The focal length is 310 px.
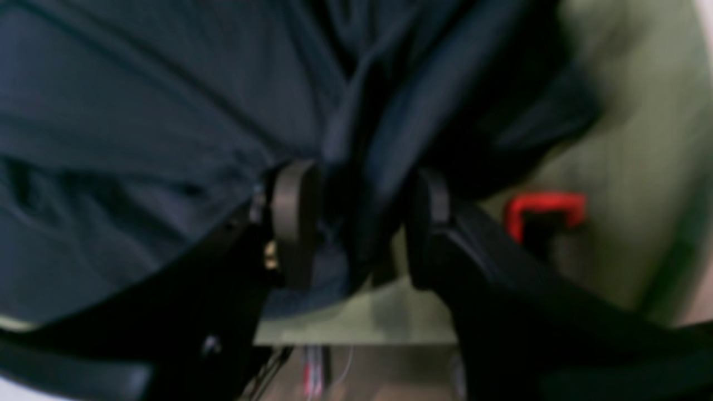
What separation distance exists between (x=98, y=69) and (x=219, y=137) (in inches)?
2.84

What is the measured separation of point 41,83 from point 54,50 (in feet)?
0.059

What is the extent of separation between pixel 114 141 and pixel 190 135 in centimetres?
3.9

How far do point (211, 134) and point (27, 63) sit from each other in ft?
0.352

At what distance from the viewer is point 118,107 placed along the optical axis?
0.474ft

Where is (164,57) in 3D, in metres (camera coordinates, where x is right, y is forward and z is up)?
(-0.088, 0.139, 0.066)

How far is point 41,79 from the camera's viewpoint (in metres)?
0.149

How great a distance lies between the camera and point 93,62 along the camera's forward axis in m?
0.146

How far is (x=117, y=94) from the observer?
145mm

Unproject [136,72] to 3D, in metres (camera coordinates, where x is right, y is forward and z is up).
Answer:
(-0.104, 0.143, 0.061)

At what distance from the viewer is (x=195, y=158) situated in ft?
0.458

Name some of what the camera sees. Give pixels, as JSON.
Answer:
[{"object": "red clamp", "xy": [543, 209]}]

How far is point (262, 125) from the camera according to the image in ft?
0.440

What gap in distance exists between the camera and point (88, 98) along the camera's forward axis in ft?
0.481

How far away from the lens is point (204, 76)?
138mm
